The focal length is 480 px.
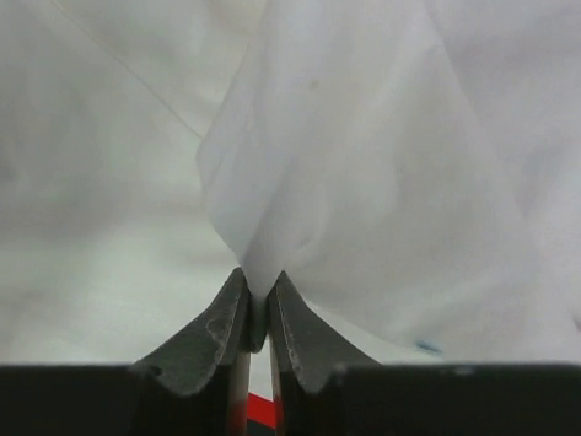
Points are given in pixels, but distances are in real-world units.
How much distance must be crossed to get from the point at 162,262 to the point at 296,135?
7.0cm

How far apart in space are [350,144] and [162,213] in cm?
7.4

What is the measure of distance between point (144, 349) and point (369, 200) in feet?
0.350

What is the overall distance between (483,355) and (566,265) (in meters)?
0.044

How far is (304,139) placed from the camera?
169mm

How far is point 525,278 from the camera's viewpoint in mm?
175

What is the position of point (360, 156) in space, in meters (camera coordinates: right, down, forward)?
(0.025, -0.022, 0.171)

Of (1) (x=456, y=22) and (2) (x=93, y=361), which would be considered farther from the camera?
(2) (x=93, y=361)

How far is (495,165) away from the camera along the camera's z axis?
6.65 inches

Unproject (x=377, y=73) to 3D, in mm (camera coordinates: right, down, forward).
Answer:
(30, -50, 166)

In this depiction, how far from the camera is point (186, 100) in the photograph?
0.559 feet

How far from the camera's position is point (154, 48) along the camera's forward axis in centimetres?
16.7

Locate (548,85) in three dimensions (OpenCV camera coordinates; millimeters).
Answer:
(87, -45, 166)

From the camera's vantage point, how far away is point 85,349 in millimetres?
192

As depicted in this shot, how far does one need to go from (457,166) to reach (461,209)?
0.015 meters

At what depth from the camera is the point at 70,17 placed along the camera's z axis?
165 millimetres

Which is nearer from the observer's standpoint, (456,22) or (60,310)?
(456,22)

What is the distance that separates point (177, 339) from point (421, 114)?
11.5 centimetres

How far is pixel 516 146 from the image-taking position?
0.171m

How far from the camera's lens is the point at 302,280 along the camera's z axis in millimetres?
174
